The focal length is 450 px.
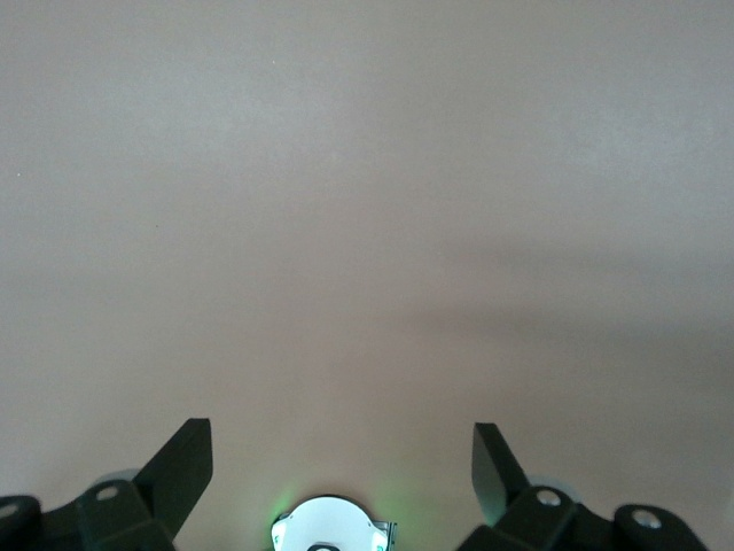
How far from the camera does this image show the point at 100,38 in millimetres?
558

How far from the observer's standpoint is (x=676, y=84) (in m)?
0.549

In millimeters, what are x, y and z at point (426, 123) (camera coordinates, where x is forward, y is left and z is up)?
(570, -71, 202)

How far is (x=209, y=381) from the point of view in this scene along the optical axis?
0.670m

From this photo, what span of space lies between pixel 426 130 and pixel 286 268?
263 millimetres

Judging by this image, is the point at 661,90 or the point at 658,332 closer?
the point at 661,90

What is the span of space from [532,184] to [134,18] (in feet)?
1.797

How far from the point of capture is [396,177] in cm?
58.7

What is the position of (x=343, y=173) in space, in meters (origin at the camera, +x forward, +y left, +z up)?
(0.589, 0.036, 0.141)

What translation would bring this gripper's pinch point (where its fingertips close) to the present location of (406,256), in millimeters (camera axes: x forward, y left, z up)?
(449, -60, 95)

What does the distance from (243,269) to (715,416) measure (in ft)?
2.379

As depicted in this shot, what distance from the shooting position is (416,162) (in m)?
0.582

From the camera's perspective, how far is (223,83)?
56.6 cm

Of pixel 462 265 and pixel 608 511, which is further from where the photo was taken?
pixel 608 511

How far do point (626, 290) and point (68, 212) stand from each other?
78.5cm

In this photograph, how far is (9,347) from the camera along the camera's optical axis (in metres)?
0.666

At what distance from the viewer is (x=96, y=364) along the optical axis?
0.669 m

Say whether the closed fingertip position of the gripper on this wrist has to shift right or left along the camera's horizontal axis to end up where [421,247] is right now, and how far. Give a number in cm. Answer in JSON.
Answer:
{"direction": "right", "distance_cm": 8.0}

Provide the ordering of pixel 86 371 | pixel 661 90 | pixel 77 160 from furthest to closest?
pixel 86 371
pixel 77 160
pixel 661 90

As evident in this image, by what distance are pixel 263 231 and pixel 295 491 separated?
42.2 cm

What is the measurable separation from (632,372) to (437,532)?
39.7cm

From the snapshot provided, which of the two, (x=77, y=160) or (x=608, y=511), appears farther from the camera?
(x=608, y=511)

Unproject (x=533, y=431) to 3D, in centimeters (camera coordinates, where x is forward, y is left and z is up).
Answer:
(67.2, -24.8, -22.9)

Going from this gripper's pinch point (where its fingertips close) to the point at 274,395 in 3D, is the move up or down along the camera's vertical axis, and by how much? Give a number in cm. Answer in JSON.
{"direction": "down", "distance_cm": 11.2}

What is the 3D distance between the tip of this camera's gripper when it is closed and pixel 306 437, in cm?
56.1

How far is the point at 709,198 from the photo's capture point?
581mm

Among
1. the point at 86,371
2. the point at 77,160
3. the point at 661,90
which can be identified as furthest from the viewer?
the point at 86,371
